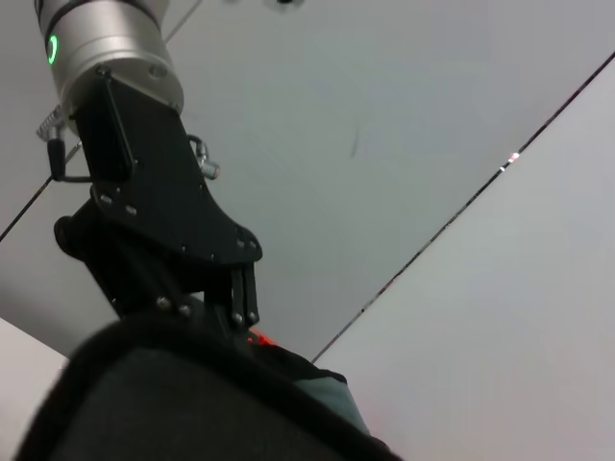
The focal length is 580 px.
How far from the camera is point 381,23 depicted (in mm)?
655

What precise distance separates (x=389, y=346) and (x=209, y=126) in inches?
13.30

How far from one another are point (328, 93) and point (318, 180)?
10.4 centimetres

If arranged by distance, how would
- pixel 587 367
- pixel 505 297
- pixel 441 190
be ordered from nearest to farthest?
pixel 587 367 → pixel 505 297 → pixel 441 190

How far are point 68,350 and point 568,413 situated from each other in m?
0.576

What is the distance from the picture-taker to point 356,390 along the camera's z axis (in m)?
0.712

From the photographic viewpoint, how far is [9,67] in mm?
606

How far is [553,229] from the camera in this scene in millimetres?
629

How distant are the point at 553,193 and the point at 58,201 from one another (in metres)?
0.560

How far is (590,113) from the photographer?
0.689 metres

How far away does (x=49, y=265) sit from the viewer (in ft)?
2.276

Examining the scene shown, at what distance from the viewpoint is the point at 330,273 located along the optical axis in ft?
2.500

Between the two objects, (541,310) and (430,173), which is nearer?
(541,310)

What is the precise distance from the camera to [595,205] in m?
0.610

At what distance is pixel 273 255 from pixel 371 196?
14.5 centimetres

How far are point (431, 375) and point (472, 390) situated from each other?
2.33 inches

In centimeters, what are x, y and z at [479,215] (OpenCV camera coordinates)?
(20.7, -2.0, 72.8)

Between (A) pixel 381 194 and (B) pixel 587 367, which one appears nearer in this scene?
(B) pixel 587 367

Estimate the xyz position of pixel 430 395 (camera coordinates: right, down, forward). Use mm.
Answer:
(123, 173, 618)

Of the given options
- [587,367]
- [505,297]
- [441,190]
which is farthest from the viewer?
[441,190]

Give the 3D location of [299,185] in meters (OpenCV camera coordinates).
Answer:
(-0.018, -0.056, 0.709)

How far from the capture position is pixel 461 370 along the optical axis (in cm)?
60.6

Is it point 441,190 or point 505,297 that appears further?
point 441,190
